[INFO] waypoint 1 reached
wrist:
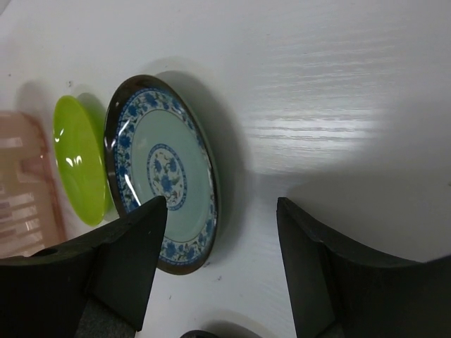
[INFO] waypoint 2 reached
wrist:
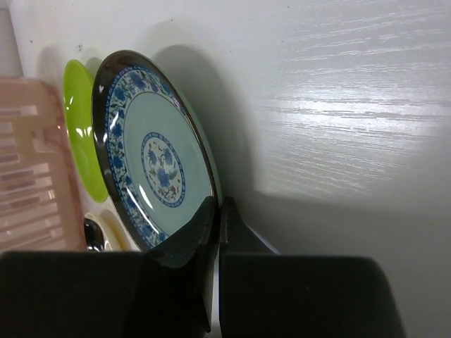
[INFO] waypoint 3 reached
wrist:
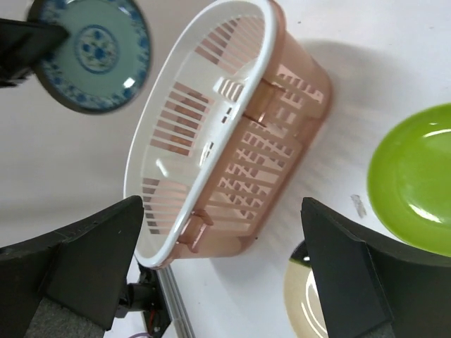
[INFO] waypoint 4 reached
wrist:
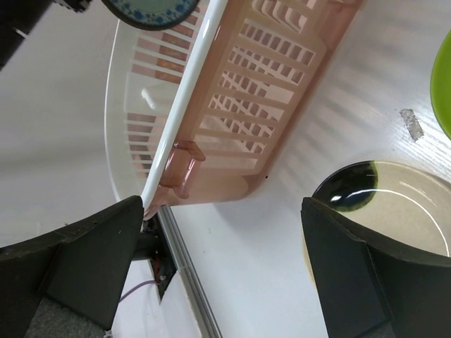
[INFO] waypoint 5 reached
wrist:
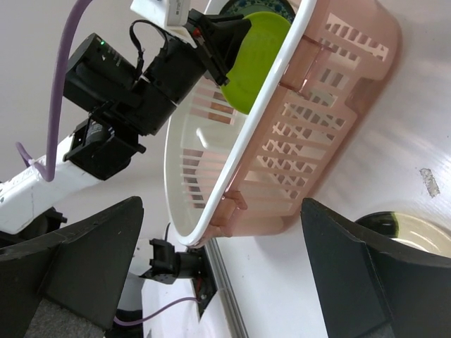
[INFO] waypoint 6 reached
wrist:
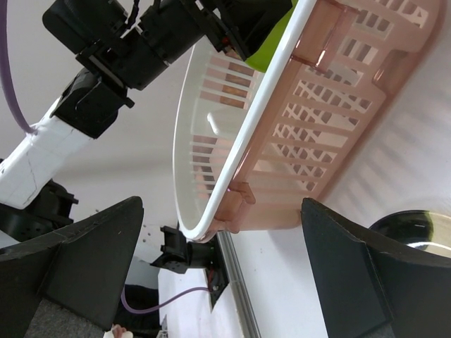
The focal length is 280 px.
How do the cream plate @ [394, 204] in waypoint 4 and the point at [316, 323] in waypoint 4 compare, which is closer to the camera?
the cream plate @ [394, 204] in waypoint 4
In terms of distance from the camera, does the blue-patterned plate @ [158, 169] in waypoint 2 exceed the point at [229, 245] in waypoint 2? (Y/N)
Y
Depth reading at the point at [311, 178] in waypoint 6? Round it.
33 cm
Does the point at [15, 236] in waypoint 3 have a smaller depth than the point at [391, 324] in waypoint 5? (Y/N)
N
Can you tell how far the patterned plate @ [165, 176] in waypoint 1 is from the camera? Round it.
22 cm
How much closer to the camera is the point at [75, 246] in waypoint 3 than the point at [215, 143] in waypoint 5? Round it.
46 cm
